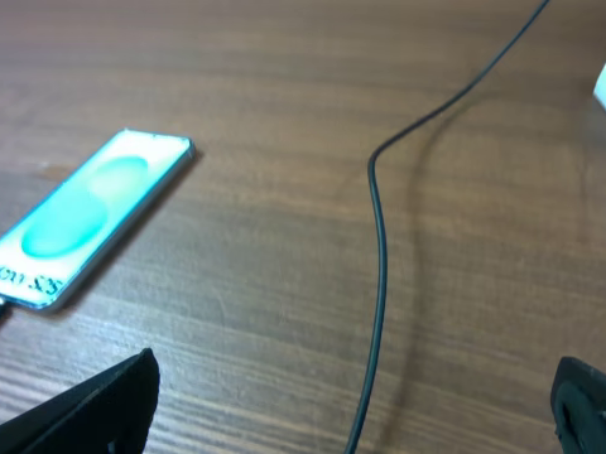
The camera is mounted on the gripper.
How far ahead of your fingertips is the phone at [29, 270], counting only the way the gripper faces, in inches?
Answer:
4.7 in
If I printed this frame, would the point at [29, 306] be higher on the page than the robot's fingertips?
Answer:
yes
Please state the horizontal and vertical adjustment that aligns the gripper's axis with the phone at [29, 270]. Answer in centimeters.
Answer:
left: 18.1 cm, down: 4.4 cm
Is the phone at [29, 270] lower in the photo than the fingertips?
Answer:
no
